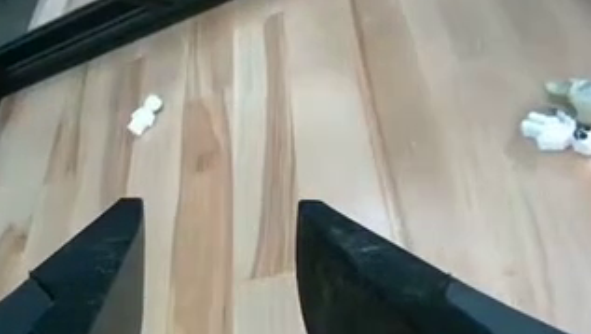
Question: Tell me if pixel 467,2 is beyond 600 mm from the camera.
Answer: no

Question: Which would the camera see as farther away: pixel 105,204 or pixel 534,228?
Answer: pixel 105,204

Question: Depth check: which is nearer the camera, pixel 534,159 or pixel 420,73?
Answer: pixel 534,159

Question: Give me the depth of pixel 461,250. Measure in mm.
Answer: 317

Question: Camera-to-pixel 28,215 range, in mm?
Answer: 463

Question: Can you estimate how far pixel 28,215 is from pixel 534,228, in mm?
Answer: 357

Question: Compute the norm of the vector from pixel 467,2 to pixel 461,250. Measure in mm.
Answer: 183

